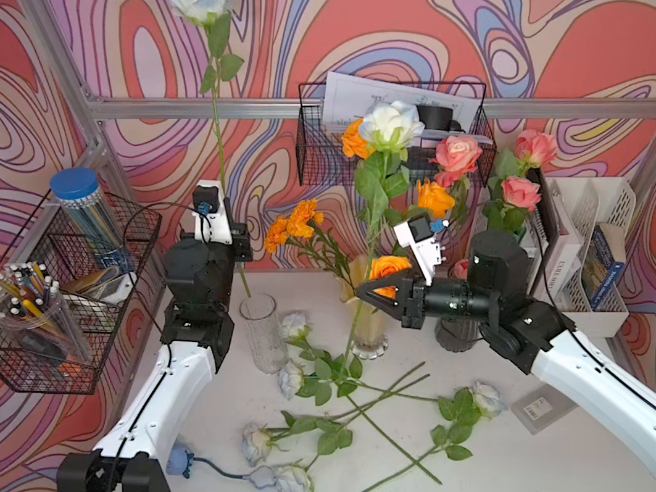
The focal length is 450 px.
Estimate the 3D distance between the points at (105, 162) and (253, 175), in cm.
30.6
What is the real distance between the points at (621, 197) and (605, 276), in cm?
20.4
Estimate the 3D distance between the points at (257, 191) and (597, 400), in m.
0.867
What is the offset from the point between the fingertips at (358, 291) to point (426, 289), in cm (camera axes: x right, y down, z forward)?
9.3, 0.0, -5.0
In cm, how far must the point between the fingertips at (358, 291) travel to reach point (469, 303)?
16.1
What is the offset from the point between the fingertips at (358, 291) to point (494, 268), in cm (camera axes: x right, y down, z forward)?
16.4, -2.2, -11.4
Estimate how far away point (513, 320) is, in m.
0.551
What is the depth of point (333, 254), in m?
0.889
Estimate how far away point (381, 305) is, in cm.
64.7
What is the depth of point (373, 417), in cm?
95.5
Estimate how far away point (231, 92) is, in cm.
90.8
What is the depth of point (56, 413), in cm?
84.6
